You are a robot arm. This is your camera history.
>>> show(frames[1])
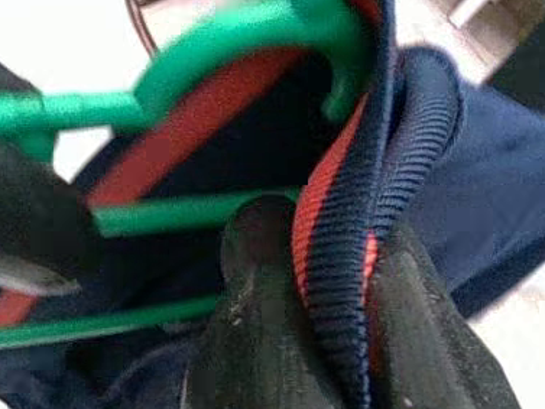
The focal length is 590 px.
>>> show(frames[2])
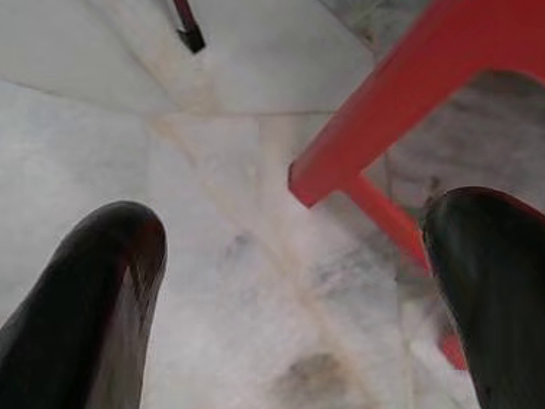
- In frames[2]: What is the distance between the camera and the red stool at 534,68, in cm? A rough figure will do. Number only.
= 39
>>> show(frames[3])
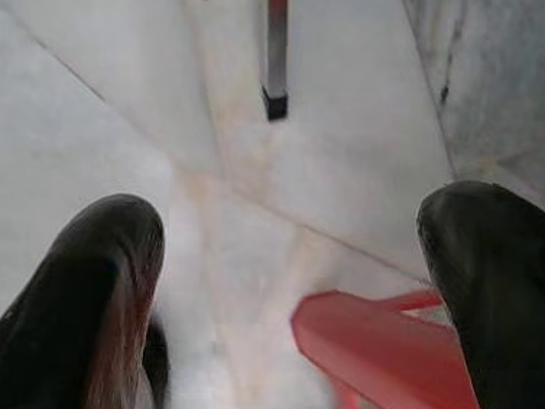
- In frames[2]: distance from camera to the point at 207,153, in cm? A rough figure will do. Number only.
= 75
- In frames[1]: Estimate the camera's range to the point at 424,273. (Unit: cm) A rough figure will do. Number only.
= 7
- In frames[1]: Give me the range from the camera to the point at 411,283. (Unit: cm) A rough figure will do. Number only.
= 7
